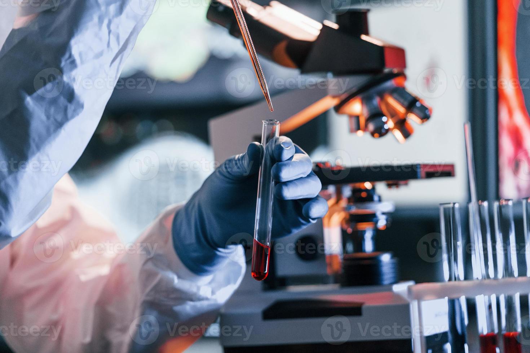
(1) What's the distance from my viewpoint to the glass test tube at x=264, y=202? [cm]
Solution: Close to 60.5 cm.
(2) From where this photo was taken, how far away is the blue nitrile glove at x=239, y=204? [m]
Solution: About 0.719 m from the camera.
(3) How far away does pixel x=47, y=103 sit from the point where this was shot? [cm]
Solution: Its depth is about 62.2 cm.
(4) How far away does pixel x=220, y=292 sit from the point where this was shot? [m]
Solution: The depth is 0.782 m.
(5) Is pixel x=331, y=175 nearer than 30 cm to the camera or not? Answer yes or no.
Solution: no
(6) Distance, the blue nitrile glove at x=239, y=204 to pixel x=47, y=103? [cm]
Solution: Just about 20.9 cm.
